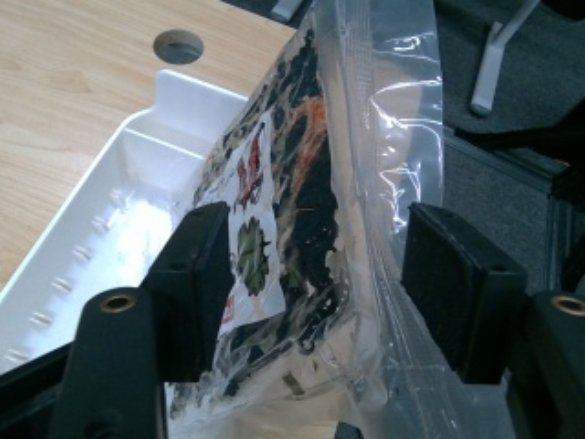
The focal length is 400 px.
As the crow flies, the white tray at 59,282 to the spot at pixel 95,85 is 19.1 cm.
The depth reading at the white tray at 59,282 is 26.2 cm.
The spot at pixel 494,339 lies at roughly 7.5 cm from the camera.
